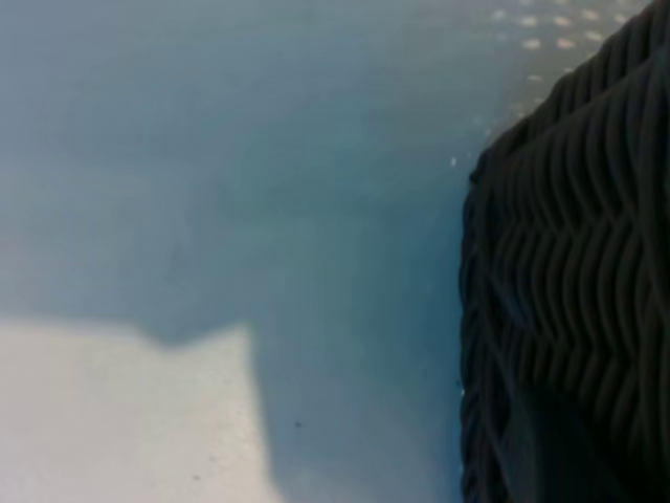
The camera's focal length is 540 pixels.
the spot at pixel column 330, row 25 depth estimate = 15 cm
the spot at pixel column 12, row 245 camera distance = 14 cm
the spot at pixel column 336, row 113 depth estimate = 15 cm
